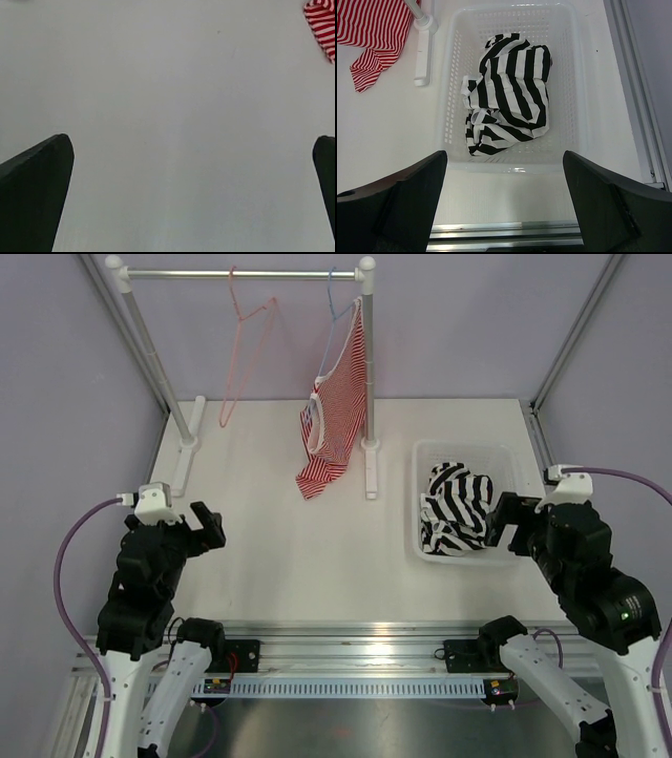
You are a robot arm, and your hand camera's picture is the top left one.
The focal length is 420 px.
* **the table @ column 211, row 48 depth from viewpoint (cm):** 45
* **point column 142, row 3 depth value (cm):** 46
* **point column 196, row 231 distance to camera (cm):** 39
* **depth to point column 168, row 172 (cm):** 41
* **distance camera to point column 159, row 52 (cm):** 45
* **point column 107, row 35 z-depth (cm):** 45
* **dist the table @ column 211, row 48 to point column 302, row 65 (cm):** 11
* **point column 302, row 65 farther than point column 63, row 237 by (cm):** 8
